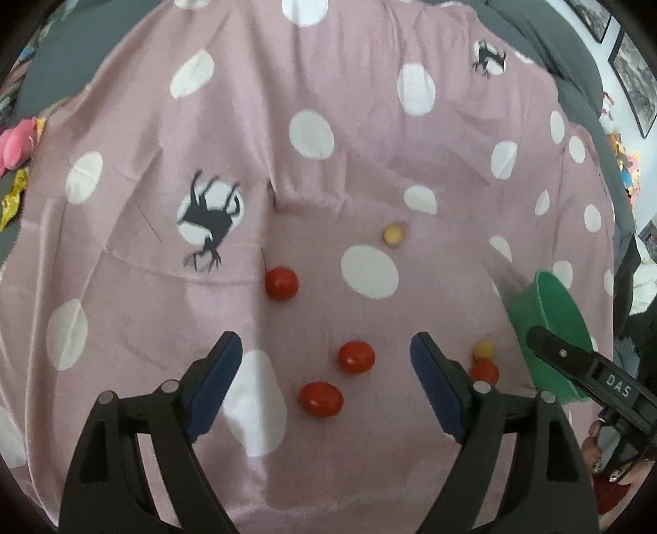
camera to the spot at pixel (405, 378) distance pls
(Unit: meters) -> ~0.203 m
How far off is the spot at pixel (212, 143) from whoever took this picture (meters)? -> ~0.229 m
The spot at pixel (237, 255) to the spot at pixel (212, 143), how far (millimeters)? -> ~138 mm
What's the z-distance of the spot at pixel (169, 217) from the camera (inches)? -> ~8.3 in
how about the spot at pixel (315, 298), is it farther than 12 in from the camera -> No
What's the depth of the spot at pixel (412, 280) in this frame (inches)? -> ~11.1 in
